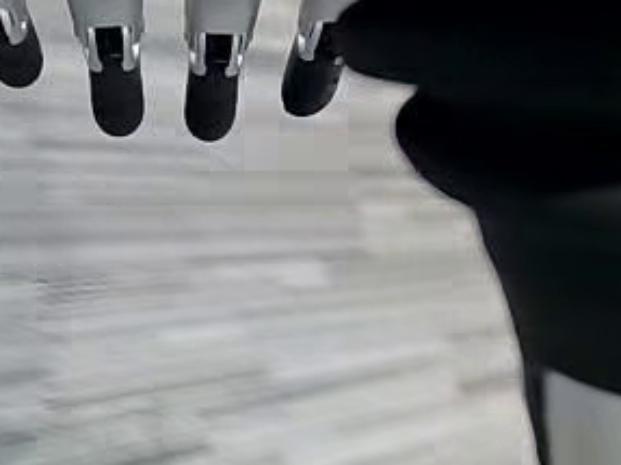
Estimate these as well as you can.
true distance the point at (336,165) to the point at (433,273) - 205 mm
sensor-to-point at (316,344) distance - 786 mm
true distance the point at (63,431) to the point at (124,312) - 120 mm
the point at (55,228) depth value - 596 mm
